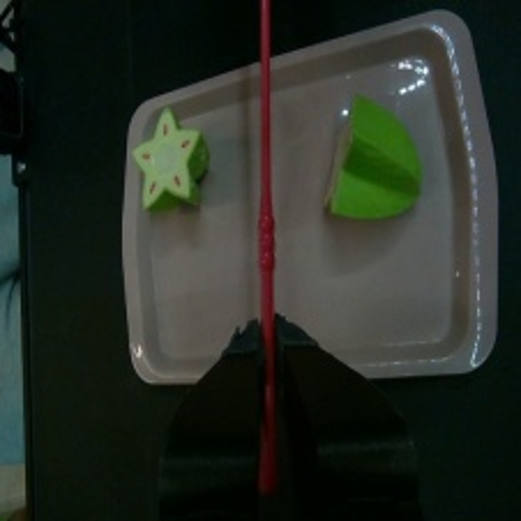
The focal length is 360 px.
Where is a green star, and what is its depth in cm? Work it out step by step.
Position in the image: (164, 157)
Edges: (140, 163), (208, 152)
Size in the image = sqrt((208 - 140)^2 + (163 - 152)^2) = 69 px
Real size ≈ 4.4 cm
Depth = focal length * real size / size in the image = 360 * 4.4 / 69 = 23.0 cm
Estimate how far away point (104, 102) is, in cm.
28.2
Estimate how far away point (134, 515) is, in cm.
24.3
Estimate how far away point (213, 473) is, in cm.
7.1
